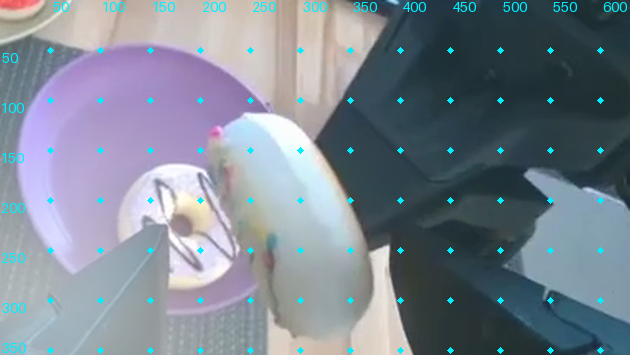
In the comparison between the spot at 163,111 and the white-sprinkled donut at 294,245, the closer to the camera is the white-sprinkled donut at 294,245.
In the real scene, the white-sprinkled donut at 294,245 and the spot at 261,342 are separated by 10.9 in, point to point.
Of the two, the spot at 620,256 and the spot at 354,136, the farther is the spot at 620,256.
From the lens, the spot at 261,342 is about 14.4 in away.
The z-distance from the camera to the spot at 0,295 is 11.3 in.
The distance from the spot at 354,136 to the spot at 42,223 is 9.3 in.
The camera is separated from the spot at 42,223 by 11.6 in.
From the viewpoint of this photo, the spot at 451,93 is 5.2 in away.
